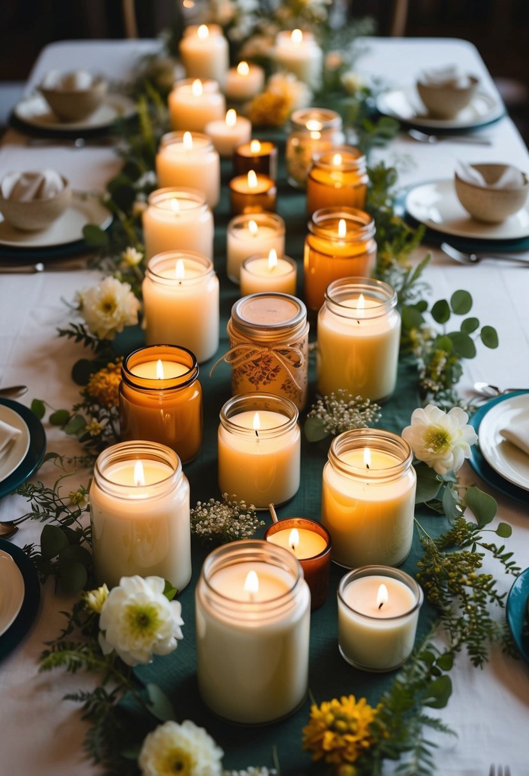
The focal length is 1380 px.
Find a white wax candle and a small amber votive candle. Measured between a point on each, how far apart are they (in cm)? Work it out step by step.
White wax candle: pixel (140, 524), depth ~ 115.4 cm
Small amber votive candle: pixel (306, 552), depth ~ 119.0 cm
Difference across the image ~ 14.3 cm
Depth difference = 119.0 - 115.4 = 3.6 cm
Total distance = sqrt(difference across the image**2 + depth difference**2) = sqrt(14.3**2 + 3.6**2) = 14.7 cm
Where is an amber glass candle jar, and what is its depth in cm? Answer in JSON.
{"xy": [161, 399], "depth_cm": 130.7}
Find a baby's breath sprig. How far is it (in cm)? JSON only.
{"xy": [340, 415], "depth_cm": 141.0}
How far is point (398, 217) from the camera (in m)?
1.806
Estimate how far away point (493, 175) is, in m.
1.834
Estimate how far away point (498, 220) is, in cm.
181.1
